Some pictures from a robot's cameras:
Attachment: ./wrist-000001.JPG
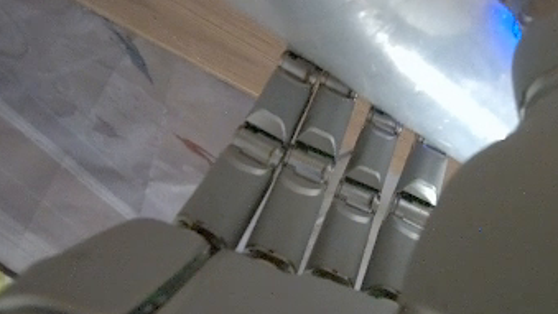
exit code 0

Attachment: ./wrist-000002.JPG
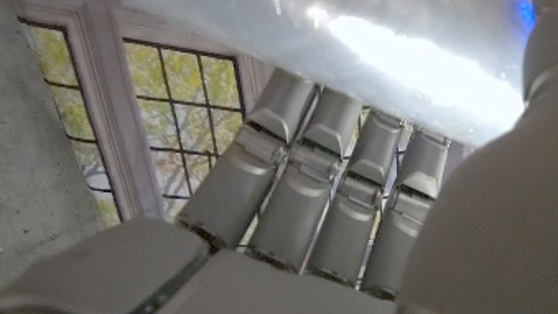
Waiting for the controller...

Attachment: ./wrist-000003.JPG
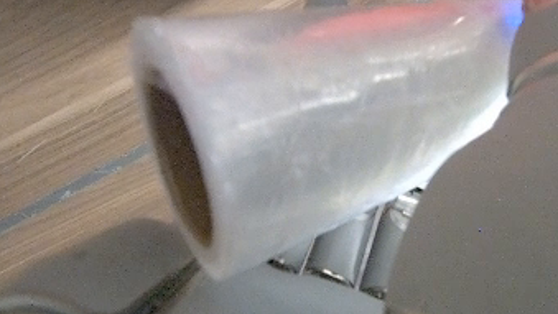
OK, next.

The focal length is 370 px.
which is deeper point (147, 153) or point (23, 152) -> point (147, 153)
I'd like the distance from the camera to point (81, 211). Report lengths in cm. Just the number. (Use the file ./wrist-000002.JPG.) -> 83.5
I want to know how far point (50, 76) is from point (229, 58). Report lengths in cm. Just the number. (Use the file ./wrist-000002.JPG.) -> 27.7
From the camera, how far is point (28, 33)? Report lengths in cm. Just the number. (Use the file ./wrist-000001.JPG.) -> 42.1
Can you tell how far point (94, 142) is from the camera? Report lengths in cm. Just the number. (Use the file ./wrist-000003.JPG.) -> 34.9
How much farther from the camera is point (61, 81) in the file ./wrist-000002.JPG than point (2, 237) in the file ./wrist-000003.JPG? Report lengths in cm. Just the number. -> 20.8
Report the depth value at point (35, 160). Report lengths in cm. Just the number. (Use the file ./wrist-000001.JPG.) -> 40.4
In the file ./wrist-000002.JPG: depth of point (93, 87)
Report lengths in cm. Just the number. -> 62.4
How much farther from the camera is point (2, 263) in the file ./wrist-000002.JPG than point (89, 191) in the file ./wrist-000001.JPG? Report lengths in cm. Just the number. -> 24.8
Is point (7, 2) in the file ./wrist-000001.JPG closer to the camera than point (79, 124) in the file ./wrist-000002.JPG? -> Yes
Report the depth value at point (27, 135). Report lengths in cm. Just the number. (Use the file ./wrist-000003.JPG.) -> 31.4
